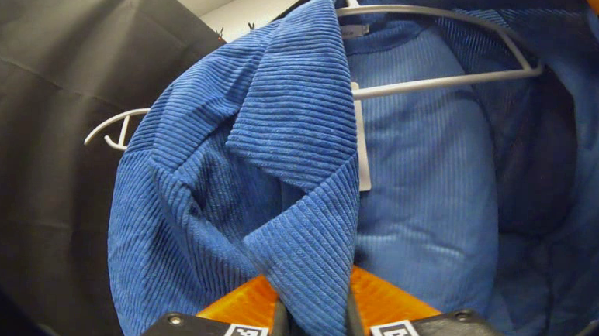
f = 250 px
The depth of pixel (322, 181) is 10.8 centimeters.
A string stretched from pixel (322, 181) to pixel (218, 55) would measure 14.3 centimeters.
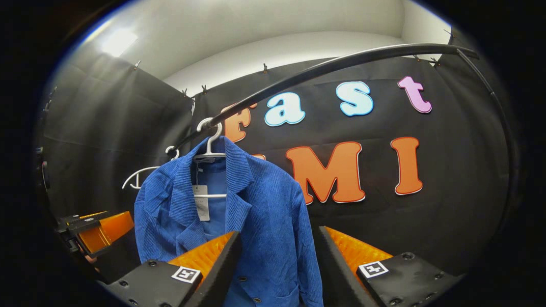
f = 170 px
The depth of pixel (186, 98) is 118.3 centimeters.
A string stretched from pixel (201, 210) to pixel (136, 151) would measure 80.5 centimeters.
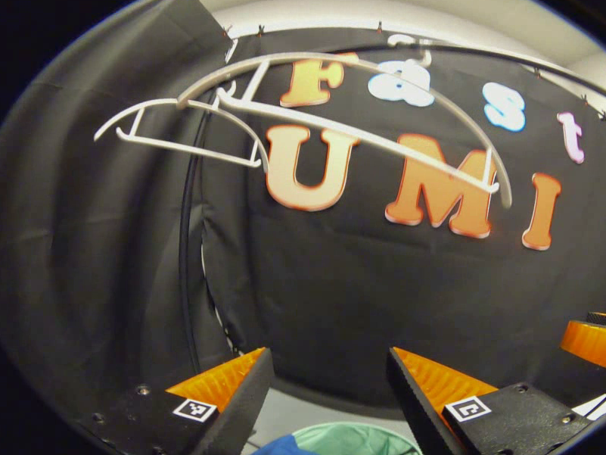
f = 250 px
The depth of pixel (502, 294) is 60.5 centimeters.
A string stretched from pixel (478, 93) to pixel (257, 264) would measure 108.1 centimeters.
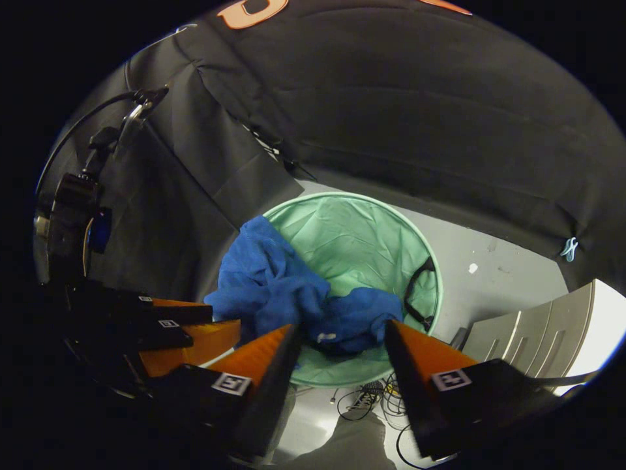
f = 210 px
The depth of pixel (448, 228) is 72.2 centimeters.
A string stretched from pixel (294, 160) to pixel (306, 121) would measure 22.9 centimeters.
